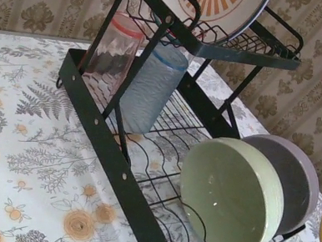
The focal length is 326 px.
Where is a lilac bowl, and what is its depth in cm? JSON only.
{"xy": [292, 183], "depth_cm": 45.6}
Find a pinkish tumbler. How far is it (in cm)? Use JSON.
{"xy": [113, 53], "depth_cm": 50.3}
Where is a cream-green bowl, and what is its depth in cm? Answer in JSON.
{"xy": [229, 195], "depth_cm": 46.5}
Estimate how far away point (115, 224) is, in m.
0.430
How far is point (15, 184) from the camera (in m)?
0.401
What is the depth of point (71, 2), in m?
0.678
